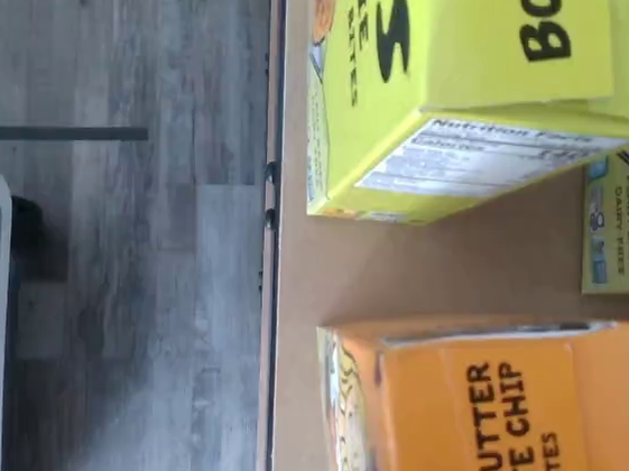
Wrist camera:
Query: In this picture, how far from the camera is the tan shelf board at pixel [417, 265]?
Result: 27.0 cm
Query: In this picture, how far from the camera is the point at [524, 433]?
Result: 11.6 cm
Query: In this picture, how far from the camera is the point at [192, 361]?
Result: 96.5 cm
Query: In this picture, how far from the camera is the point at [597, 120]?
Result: 12.6 cm
